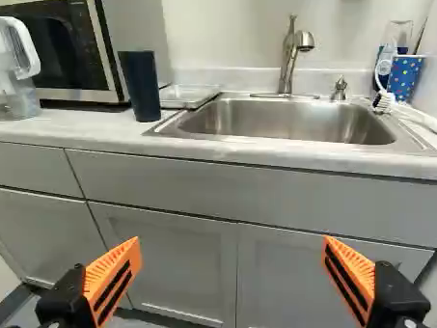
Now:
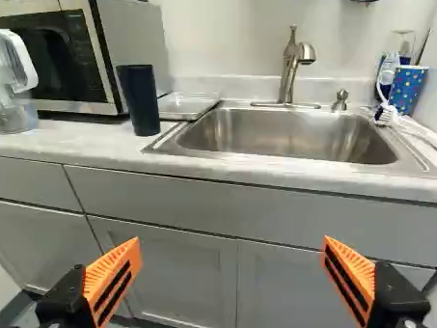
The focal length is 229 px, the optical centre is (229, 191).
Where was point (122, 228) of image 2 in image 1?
[122, 213]
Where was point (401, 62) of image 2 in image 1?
[399, 52]
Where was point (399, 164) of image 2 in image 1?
[398, 144]
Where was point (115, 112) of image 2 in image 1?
[116, 100]
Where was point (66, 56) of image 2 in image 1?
[68, 44]
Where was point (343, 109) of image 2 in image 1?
[342, 99]
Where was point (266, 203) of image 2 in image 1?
[267, 184]
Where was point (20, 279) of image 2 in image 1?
[21, 271]
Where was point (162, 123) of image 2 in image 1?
[163, 112]
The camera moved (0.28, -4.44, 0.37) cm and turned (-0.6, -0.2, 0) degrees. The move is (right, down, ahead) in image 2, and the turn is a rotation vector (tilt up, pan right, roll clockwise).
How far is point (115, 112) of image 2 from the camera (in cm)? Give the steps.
Match in image 1: (116, 100)
Lens distortion: small
Without the rotation = (116, 100) rotated by (0.6, 0.2, 0) degrees = (117, 97)
Shift in y = 97 − 112 = -15 px
Pixels from centre = 97 − 191 = -94 px
Depth = (focal length × move down − pixels from centre × move ahead) ÷ shift = (229 × (-4.44) − (-94) × 0.37) ÷ (-15) = (-1016.76 − (-34.78)) ÷ (-15) = -981.98 ÷ (-15) = 65.5 cm
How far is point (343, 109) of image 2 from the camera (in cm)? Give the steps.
Match in image 1: (342, 99)
Lens distortion: small
Without the rotation = (342, 99) rotated by (0.6, 0.2, 0) degrees = (343, 96)
Shift in y = 96 − 109 = -13 px
Pixels from centre = 96 − 191 = -95 px
Depth = (focal length × move down − pixels from centre × move ahead) ÷ shift = (229 × (-4.44) − (-95) × 0.37) ÷ (-13) = (-1016.76 − (-35.15)) ÷ (-13) = -981.61 ÷ (-13) = 75.5 cm
